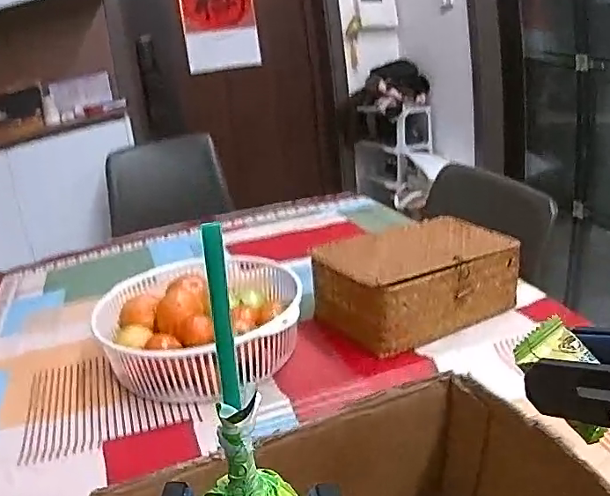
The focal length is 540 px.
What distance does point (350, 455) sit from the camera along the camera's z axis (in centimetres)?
30.2

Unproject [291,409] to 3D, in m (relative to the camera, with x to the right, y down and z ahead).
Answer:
(-0.013, 0.164, 0.535)

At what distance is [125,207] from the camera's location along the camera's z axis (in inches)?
64.57

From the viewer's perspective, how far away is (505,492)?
0.955 ft

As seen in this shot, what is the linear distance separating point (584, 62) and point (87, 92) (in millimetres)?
1798

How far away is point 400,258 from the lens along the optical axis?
2.142 feet

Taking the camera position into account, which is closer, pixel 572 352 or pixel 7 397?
pixel 572 352

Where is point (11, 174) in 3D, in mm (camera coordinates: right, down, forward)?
(-1035, -307, 1743)

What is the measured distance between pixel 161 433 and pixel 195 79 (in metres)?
2.105

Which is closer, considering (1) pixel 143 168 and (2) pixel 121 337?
(2) pixel 121 337

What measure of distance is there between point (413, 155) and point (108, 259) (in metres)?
1.520

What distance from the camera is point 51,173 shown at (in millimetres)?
1799

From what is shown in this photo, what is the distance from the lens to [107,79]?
2000mm

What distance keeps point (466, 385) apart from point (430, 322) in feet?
1.059

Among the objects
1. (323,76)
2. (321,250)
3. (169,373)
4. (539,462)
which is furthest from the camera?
(323,76)

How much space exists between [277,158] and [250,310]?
2.041 m

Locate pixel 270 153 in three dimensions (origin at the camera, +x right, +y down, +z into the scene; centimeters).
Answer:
(-15.8, -45.7, 258.7)

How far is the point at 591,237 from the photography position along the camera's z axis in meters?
1.693

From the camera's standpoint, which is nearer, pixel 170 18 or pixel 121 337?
pixel 121 337

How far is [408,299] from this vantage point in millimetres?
606

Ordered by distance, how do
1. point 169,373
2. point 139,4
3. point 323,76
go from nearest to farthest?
1. point 169,373
2. point 139,4
3. point 323,76

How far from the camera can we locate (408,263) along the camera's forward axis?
63.6cm

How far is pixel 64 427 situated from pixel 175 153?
1318 millimetres
